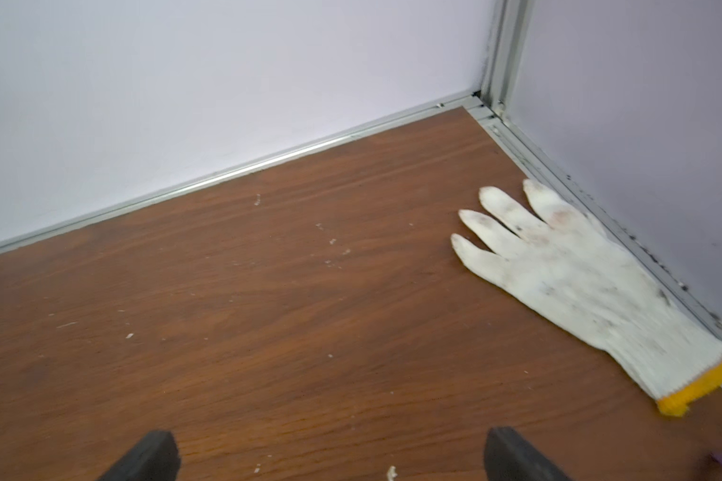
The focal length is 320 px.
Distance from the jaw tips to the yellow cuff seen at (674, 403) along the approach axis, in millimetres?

About 87 millimetres.

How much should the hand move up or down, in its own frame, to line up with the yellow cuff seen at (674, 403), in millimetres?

In the gripper's frame, the vertical correction needed to align with the yellow cuff seen at (674, 403) is 88 millimetres down.

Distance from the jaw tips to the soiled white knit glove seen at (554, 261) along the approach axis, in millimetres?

About 194 millimetres.

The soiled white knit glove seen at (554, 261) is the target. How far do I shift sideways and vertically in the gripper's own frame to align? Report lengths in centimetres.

In gripper coordinates, pointing the fingers straight at the soiled white knit glove seen at (554, 261) calls for a shift of 21.4 centimetres right and 4.5 centimetres down.

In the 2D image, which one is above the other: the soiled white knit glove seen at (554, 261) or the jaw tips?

In the 2D image, the soiled white knit glove seen at (554, 261) is above the jaw tips.

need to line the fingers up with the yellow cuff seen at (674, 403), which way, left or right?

That's right.

